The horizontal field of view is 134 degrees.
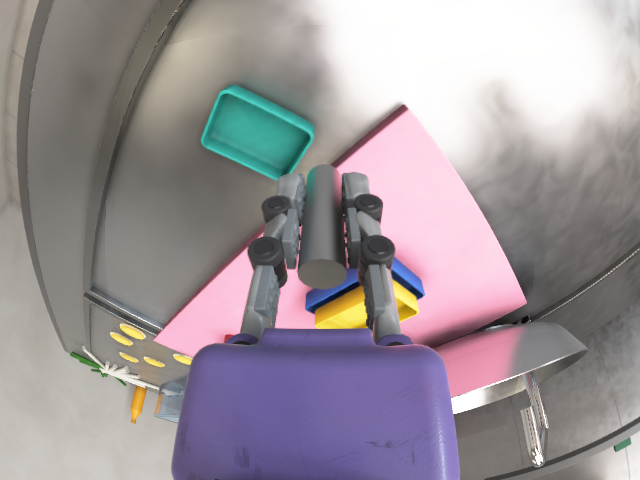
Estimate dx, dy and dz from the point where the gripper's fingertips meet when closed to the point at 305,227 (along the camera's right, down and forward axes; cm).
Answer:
(-0.8, 1.2, -1.1)

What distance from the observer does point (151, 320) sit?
1.687 ft

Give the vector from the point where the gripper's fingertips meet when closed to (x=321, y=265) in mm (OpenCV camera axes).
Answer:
(-1, 27, -25)

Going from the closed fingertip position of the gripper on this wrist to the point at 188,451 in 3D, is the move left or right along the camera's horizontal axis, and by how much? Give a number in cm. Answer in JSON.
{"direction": "left", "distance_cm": 2.8}

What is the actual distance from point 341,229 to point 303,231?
0.017 m

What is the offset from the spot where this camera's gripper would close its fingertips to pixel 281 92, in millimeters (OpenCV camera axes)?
(-35, -110, 82)

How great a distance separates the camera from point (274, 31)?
0.173 metres

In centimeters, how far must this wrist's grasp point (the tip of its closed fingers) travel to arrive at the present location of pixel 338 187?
1.6

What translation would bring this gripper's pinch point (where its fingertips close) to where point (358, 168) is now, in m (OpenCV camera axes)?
(0.034, -0.049, 0.117)

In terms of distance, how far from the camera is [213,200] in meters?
0.295

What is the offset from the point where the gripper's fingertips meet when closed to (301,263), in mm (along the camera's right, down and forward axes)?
(-9, 26, -24)

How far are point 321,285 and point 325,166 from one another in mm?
70

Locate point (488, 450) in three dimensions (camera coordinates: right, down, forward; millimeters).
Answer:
(1315, 1643, 1395)

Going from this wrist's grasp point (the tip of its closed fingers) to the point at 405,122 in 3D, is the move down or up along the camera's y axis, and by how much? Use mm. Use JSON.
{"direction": "up", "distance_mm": 83}

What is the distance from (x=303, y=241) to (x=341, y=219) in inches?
0.87

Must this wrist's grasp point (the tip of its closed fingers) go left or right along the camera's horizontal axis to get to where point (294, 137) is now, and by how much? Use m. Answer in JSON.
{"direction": "left", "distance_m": 0.025}

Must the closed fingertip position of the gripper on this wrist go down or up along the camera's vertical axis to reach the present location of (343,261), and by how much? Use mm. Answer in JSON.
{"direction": "down", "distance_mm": 26}

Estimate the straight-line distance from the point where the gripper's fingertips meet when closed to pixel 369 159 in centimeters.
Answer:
13.1

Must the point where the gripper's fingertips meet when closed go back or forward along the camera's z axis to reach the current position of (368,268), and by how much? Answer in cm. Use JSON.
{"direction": "back", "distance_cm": 3.9}

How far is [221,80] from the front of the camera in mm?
201
